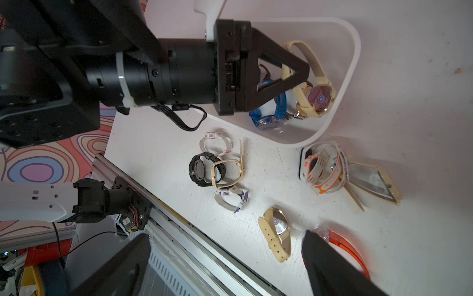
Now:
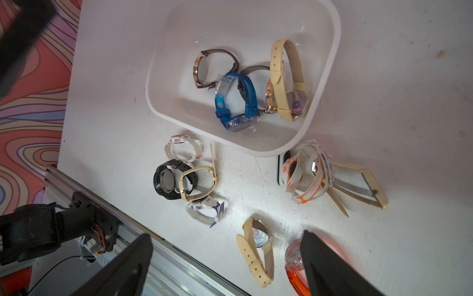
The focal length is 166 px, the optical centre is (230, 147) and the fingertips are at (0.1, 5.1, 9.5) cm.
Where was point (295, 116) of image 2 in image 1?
[319, 113]
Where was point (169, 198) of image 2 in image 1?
[200, 185]
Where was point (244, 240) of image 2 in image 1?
[265, 221]
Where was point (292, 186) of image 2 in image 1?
[312, 179]
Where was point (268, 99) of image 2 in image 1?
[296, 104]
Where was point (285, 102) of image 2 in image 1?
[307, 102]
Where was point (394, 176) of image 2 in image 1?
[410, 178]
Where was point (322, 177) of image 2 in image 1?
[340, 173]
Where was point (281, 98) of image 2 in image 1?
[302, 98]
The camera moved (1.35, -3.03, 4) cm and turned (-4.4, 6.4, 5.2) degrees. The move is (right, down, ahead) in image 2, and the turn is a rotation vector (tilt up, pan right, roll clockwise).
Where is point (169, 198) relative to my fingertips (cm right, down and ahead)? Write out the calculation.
Match in image 1: (200, 185)
Lens distortion: small
Corrected for the turn = (200, 185) rotated by (4.4, -6.4, -5.2) degrees = (184, 176)
Parallax in y = 176 - 198 = -22 px
Pixels from centre = 176 - 147 = 29 px
Depth = (focal length * move down - pixels from centre * move ahead) / parallax = (166 * (-3.03) - 29 * 4) / (-22) = (-502.98 - 116) / (-22) = -618.98 / (-22) = 28.1 cm
Right of the camera: about -10.4 cm
Down from the camera: about 8.1 cm
Offset = (right, down, depth) - fingertips = (-10.4, 8.1, 28.1) - (0.1, 5.1, 9.5) = (-10.5, 3.0, 18.6) cm
Between the fingers? no
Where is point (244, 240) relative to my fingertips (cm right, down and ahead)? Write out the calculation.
Match in image 1: (265, 221)
Lens distortion: small
Corrected for the turn = (265, 221) rotated by (4.4, -6.4, -5.2) degrees = (251, 203)
Parallax in y = 203 - 240 = -37 px
Pixels from centre = 203 - 147 = 56 px
Depth = (focal length * move down - pixels from centre * move ahead) / parallax = (166 * (-3.03) - 56 * 4) / (-37) = (-502.98 - 224) / (-37) = -726.98 / (-37) = 19.6 cm
Right of the camera: about 1.6 cm
Down from the camera: about 10.3 cm
Offset = (right, down, depth) - fingertips = (1.6, 10.3, 19.6) - (0.1, 5.1, 9.5) = (1.5, 5.2, 10.1) cm
Between the fingers? no
